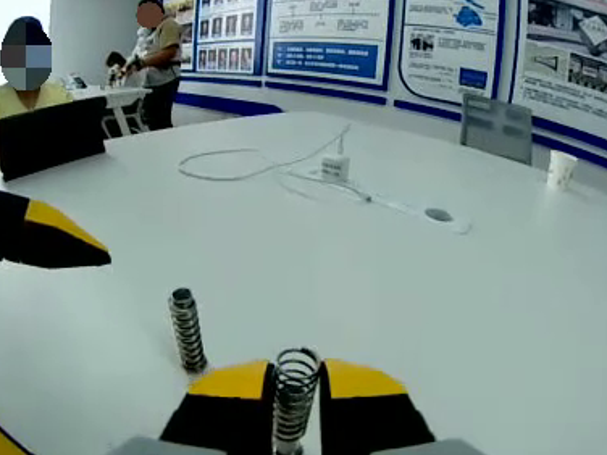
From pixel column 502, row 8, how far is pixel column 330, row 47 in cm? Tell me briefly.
~133.1cm
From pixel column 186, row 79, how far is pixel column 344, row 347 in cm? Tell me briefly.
~415.5cm
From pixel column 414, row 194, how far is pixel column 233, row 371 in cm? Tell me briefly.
~45.5cm
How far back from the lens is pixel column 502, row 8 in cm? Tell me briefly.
143.6cm.
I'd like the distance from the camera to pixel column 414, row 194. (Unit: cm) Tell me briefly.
Somewhere near 49.6cm.
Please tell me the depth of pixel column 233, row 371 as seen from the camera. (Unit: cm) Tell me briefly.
Around 9.3cm.
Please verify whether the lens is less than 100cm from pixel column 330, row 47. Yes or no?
no
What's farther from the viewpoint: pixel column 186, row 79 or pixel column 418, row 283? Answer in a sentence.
I think pixel column 186, row 79.
